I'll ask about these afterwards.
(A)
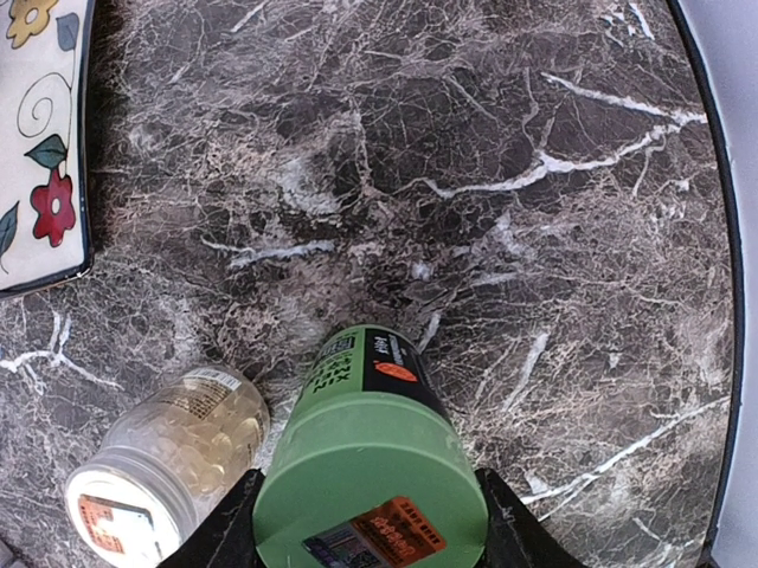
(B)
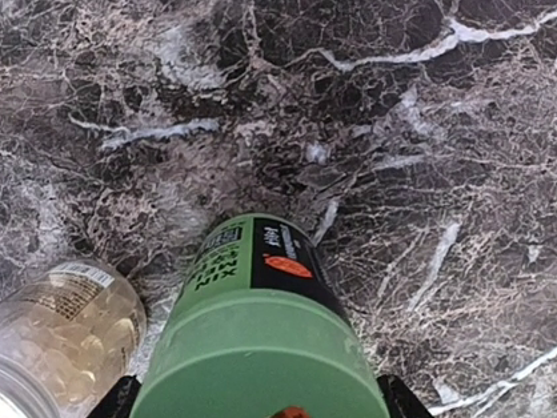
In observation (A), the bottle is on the left.
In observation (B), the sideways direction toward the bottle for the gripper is left.
